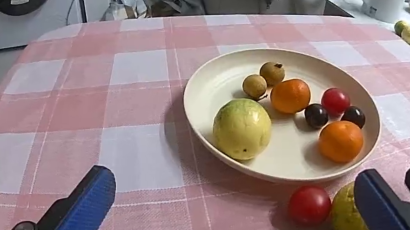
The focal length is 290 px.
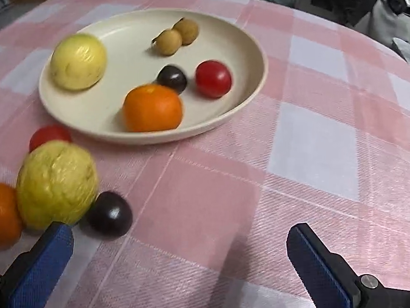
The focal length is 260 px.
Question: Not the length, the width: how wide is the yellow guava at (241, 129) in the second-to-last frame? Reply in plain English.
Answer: The true width of the yellow guava at (241, 129) in the second-to-last frame is 2.3 inches.

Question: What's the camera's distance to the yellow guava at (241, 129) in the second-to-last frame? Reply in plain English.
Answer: In camera coordinates, the yellow guava at (241, 129) in the second-to-last frame has a depth of 10.2 inches.

